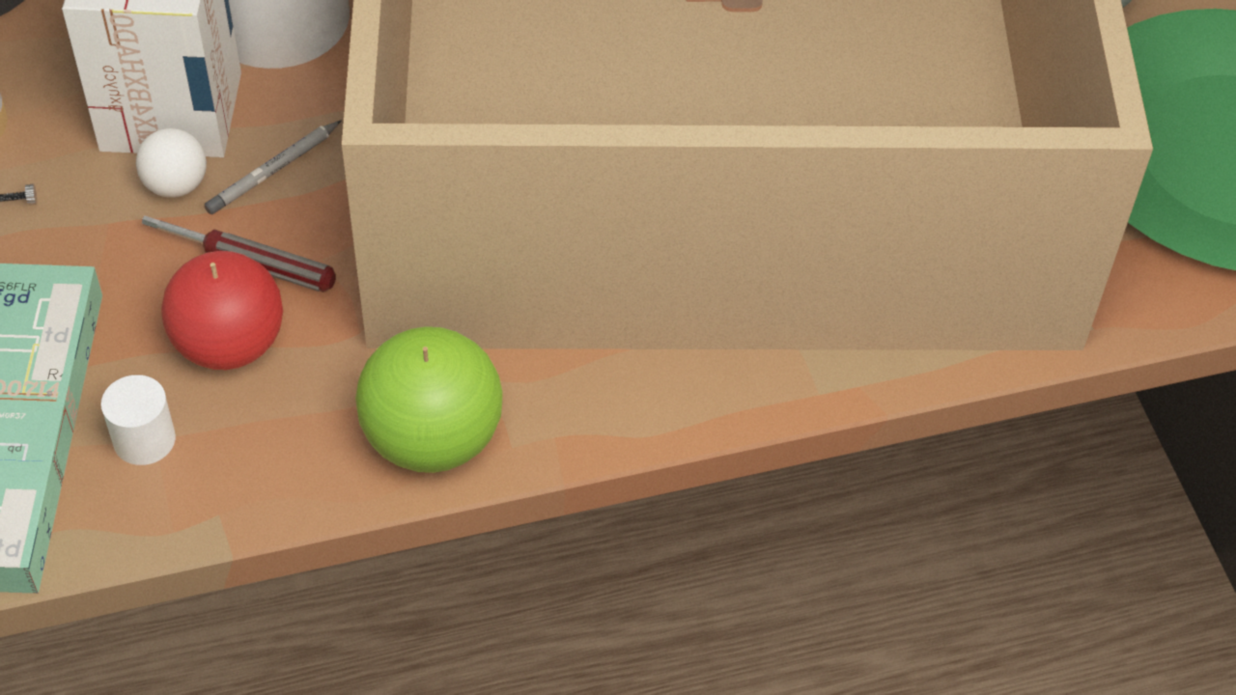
The cylinder at <138, 420> — depth? Roughly is fine.
=> 110 centimetres
The ball at <171, 162> is how far from the box at <155, 69>? Roughly is fine.
=> 5 centimetres
Distance from the point at <1095, 229> to the point at <136, 160>? Roughly is fine.
=> 54 centimetres
How far does the screwdriver at <259, 253> lie from the point of view of this shot? Roughly is fine.
=> 119 centimetres
What's the camera depth reading for the ball at <171, 162>? Roughly is fine.
=> 120 centimetres
Depth-wise, the point at <764, 44> or the point at <773, 141>: which comes first?
=> the point at <773, 141>
Work out how far the box at <155, 69> is from the camera's viewpoint. Roughly is fine.
=> 119 centimetres
